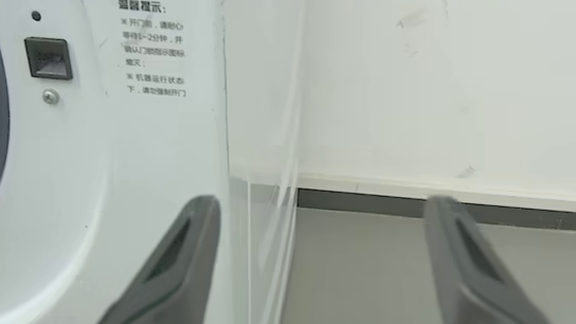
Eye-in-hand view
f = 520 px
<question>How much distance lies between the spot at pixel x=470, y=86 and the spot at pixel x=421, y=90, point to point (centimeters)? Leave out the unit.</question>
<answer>8.2</answer>
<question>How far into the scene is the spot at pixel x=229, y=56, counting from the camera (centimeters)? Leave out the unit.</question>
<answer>27.3</answer>
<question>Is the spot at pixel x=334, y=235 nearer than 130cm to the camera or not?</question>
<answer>Yep</answer>
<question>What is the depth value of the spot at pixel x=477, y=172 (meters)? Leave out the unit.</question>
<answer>0.951</answer>
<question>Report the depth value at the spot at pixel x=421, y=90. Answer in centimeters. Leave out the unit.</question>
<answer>89.8</answer>
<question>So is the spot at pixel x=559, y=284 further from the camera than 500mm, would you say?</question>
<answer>Yep</answer>
